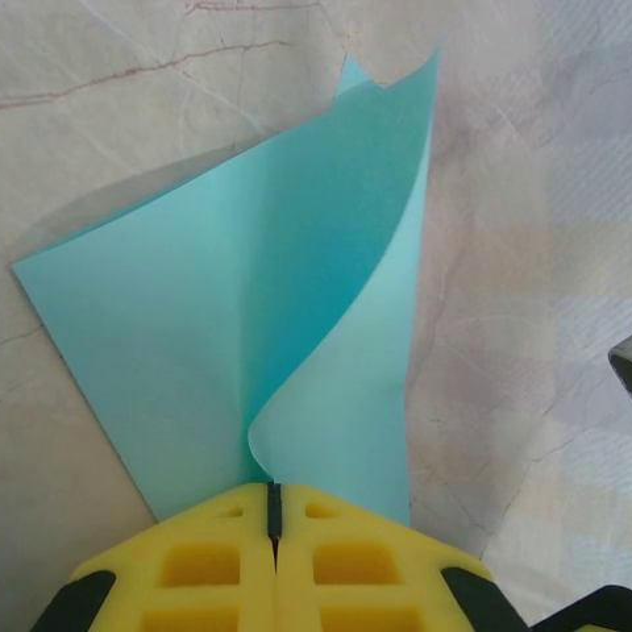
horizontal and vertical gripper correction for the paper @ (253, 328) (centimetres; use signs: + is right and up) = (-0.4, 3.1)
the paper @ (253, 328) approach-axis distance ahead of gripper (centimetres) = 1.2
